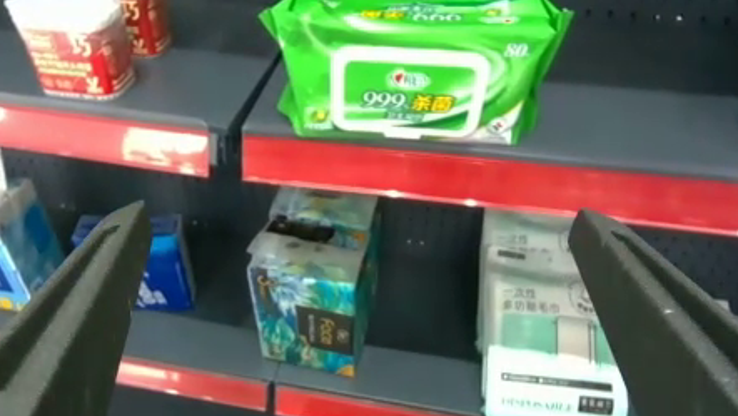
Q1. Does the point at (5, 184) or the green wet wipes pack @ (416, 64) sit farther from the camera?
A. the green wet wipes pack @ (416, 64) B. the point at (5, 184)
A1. B. the point at (5, 184)

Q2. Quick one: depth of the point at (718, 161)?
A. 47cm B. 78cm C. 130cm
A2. A. 47cm

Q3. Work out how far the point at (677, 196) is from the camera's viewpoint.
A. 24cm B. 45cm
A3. B. 45cm

